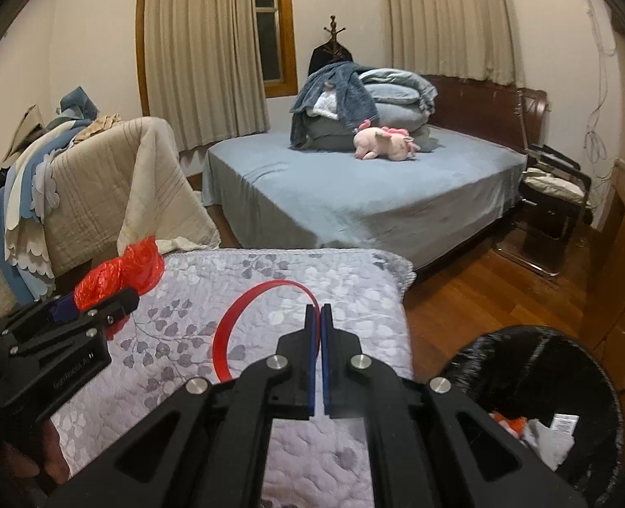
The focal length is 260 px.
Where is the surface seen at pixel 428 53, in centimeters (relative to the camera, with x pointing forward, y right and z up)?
(172.3, 112.7, 197.0)

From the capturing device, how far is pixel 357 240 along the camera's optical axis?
68.5 cm

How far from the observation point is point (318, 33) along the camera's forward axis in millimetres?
2036

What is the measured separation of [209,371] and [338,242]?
1.473 feet

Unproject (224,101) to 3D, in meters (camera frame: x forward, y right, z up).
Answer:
(2.033, -0.861, 1.463)

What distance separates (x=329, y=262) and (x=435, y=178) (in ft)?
2.366

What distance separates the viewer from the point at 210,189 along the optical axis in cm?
193.5

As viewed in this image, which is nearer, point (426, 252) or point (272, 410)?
point (272, 410)

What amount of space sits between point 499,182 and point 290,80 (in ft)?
7.666

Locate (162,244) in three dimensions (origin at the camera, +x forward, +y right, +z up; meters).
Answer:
(0.490, -0.329, 0.020)

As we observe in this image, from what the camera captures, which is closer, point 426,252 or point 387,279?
point 387,279

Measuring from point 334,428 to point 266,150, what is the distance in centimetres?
146.7

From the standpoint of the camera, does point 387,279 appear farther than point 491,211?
No

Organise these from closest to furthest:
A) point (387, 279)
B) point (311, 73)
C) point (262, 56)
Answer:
point (387, 279) → point (262, 56) → point (311, 73)

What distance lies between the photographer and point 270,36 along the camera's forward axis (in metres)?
1.969

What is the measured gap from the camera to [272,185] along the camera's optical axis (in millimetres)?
926

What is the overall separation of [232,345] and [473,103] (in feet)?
8.216

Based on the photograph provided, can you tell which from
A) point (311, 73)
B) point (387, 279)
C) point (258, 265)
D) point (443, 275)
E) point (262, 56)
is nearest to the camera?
point (387, 279)

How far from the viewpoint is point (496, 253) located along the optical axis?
1186mm

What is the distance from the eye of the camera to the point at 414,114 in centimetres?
111.4

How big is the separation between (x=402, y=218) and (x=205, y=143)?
2.148 meters

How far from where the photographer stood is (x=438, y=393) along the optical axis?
0.202ft

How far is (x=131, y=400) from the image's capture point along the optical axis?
0.227 meters
